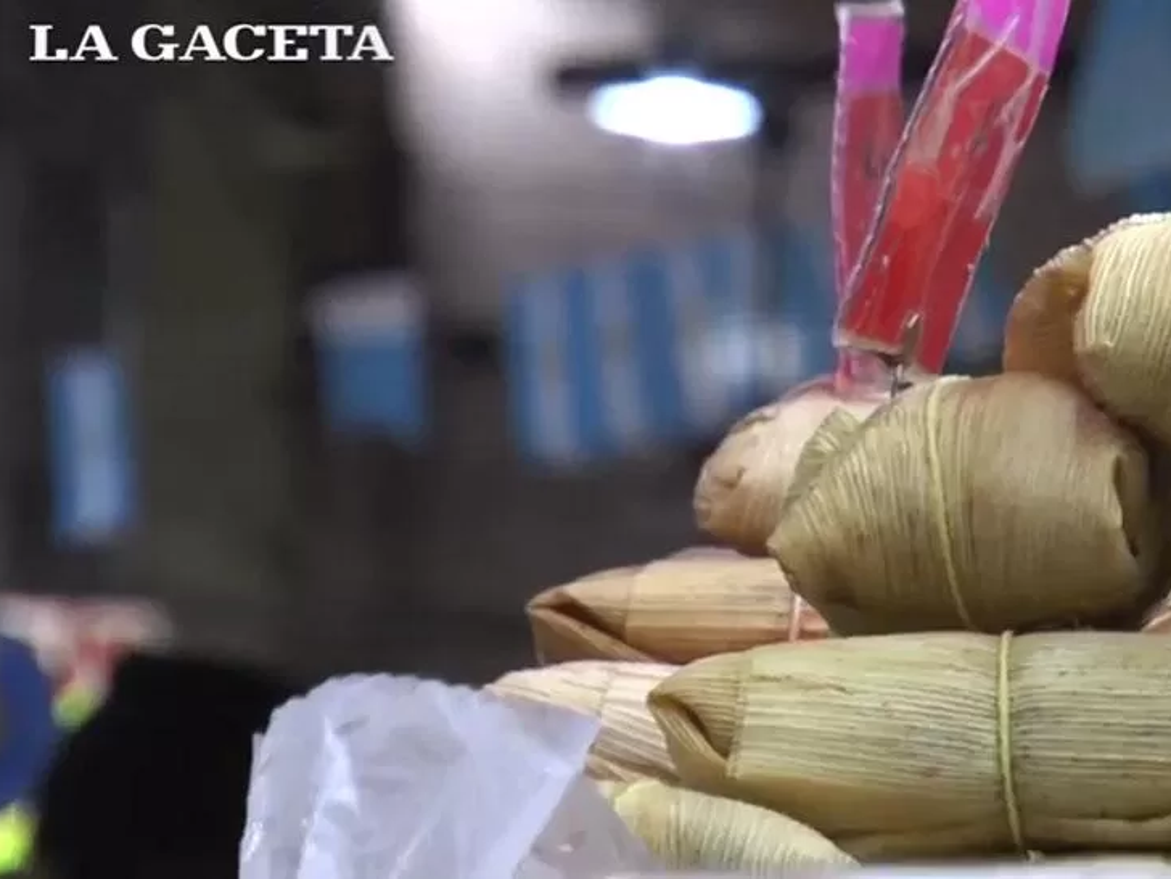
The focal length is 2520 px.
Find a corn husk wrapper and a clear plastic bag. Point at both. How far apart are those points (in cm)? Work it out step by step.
Corn husk wrapper: pixel (1023, 742), depth ~ 59.9 cm
Clear plastic bag: pixel (428, 789), depth ~ 57.8 cm
Offset across the image ~ 13.9 cm
Depth offset = 59.9 - 57.8 = 2.1 cm
Total distance = sqrt(offset across the image**2 + depth offset**2) = sqrt(13.9**2 + 2.1**2) = 14.1 cm
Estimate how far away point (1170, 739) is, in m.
0.59
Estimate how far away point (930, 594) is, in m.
0.63
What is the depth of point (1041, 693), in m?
0.60
